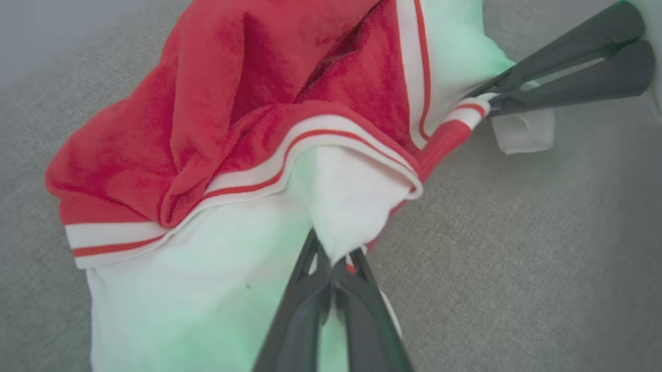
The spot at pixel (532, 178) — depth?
Maybe 21 cm.
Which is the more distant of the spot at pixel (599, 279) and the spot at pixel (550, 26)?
It's the spot at pixel (550, 26).
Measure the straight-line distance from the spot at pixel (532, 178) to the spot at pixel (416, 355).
Estimated: 14 cm.
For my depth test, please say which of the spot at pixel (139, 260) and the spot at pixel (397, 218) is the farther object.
The more distant is the spot at pixel (397, 218).
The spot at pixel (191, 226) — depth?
Estimated at 13 cm.
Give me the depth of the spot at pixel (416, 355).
Close to 15 cm.
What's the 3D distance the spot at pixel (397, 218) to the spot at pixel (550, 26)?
Around 27 cm, point to point.
